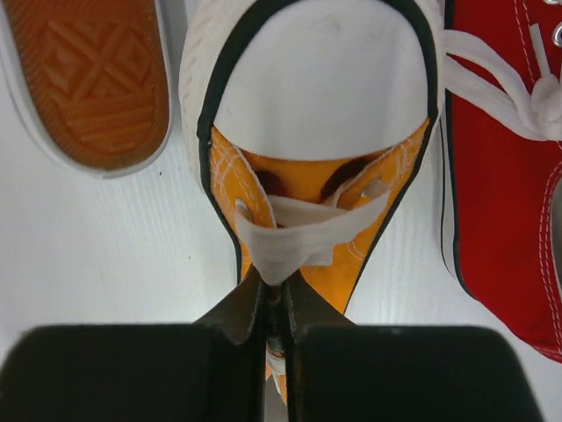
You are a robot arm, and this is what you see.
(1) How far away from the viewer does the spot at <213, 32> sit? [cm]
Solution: 10.8 centimeters
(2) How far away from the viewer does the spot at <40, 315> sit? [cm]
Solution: 29.8 centimeters
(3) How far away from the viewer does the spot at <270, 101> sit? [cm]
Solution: 10.6 centimeters
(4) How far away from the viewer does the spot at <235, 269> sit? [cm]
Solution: 24.1 centimeters
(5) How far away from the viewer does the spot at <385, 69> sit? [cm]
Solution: 10.5 centimeters
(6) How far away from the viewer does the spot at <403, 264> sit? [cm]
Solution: 21.9 centimeters
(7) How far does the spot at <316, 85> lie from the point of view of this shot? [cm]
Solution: 10.3 centimeters
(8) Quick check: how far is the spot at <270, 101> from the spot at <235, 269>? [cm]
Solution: 15.7 centimeters
